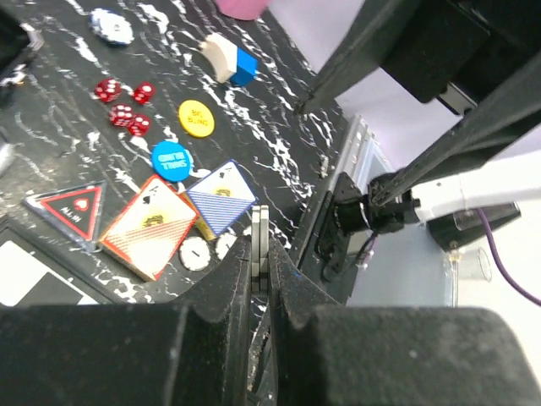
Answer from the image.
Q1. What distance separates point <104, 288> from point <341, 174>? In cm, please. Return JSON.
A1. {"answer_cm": 47.6}

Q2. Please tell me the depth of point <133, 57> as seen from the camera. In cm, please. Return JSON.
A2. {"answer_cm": 39.3}

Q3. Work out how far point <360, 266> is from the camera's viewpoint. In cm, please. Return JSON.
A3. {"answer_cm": 61.8}

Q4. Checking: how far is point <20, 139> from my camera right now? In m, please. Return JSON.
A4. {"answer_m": 0.291}

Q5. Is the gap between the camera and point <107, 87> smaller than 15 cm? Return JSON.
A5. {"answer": false}

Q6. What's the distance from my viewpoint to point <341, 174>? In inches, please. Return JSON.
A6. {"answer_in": 25.3}

